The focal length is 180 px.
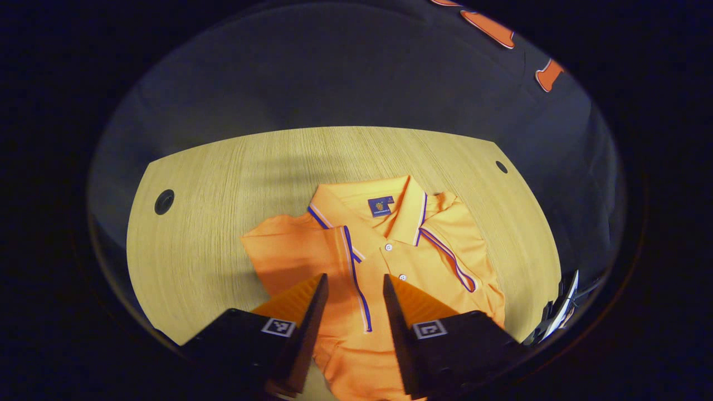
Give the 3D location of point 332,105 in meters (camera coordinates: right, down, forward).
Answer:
(-0.046, -0.212, 0.287)

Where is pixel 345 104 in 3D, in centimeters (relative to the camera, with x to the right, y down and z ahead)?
(-2.2, -21.6, 29.2)

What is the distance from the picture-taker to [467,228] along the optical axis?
0.260 meters

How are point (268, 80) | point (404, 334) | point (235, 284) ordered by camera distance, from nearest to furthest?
point (404, 334)
point (235, 284)
point (268, 80)

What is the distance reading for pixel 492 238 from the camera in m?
0.274

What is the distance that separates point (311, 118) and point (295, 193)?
0.187 meters

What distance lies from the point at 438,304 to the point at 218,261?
0.830 feet

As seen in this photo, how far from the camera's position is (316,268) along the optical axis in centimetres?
19.1

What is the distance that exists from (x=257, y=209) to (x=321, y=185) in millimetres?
102

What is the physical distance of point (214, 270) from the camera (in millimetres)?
166

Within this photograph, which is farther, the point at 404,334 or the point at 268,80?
the point at 268,80

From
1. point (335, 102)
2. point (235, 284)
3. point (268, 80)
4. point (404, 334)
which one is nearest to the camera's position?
point (404, 334)

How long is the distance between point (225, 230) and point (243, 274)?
0.076 metres

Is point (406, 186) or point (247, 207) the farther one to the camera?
point (406, 186)

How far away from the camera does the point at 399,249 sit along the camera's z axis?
222 mm

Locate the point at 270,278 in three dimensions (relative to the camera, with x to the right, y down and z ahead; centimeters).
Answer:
(-10.2, 9.9, 17.5)

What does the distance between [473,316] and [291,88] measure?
372mm

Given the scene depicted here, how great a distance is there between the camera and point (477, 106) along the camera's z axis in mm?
306

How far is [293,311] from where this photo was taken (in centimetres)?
8.3

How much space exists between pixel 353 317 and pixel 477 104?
0.545 metres

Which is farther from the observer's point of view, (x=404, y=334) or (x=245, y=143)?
(x=245, y=143)

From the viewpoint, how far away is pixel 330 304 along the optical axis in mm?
170

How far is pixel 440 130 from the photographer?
1.340 feet
